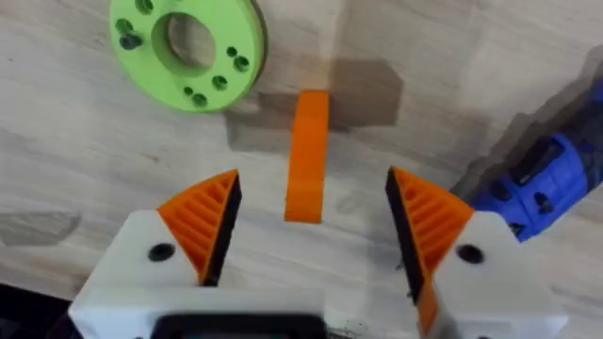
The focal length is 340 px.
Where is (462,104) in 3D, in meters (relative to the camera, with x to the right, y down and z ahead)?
(0.105, -0.041, 0.231)

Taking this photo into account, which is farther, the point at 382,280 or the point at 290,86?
the point at 382,280

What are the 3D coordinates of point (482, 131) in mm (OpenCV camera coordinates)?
(124, -23, 241)

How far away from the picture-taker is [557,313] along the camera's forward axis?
0.09m

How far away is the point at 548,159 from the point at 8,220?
1.471 feet

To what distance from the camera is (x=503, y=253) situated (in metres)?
0.12

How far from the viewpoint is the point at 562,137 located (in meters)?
0.21

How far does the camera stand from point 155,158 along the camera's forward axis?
0.27 metres

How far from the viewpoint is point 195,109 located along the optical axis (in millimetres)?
224

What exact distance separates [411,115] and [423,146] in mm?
28

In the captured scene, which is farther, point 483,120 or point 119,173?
point 119,173

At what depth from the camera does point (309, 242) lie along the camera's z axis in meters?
0.31

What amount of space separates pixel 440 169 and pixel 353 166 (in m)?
0.07

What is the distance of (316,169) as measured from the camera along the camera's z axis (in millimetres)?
182

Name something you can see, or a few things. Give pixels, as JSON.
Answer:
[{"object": "green ring", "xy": [189, 42]}]

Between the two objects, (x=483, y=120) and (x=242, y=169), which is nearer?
(x=483, y=120)

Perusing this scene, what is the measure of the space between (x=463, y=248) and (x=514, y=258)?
0.052 feet

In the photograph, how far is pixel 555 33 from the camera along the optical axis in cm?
20.3
